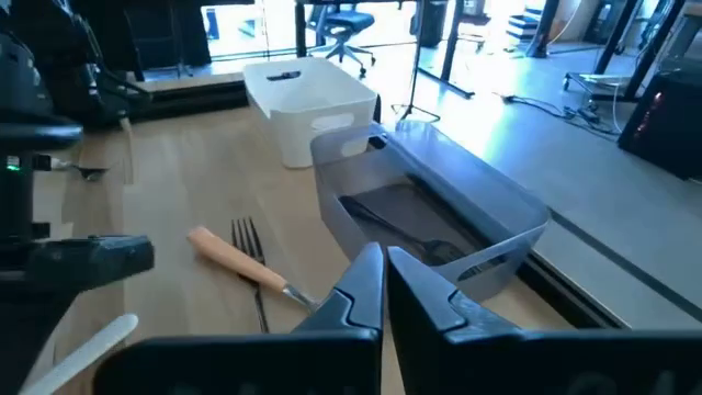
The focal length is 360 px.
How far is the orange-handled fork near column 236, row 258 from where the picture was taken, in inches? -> 12.2 inches
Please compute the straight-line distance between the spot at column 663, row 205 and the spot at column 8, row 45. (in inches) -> 99.6 inches
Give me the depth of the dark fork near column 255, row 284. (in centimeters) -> 30.6 centimeters
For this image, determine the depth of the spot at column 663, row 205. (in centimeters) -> 191.1 centimeters
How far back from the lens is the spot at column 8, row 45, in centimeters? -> 19.1 centimeters
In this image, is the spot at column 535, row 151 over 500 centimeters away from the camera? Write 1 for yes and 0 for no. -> 0
